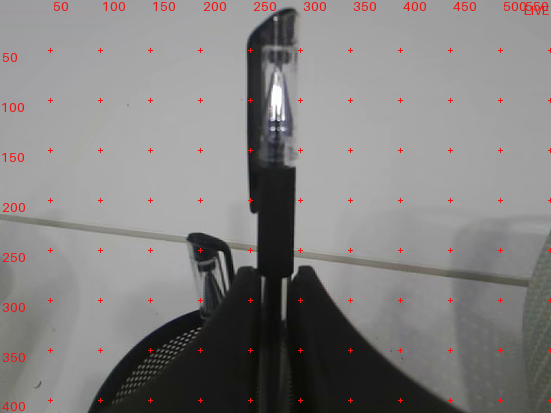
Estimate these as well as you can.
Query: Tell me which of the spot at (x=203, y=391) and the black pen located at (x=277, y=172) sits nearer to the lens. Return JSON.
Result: {"value": "spot at (x=203, y=391)"}
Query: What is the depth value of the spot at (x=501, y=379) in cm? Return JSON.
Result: {"value_cm": 23.3}
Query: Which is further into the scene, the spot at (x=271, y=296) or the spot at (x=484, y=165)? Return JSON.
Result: {"value": "spot at (x=484, y=165)"}
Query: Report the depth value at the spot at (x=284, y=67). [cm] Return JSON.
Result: {"value_cm": 10.3}
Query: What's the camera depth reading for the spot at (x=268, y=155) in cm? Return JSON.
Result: {"value_cm": 10.6}
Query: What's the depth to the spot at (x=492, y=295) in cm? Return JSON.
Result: {"value_cm": 27.3}
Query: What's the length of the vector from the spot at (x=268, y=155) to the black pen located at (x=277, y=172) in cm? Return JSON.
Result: {"value_cm": 0.5}
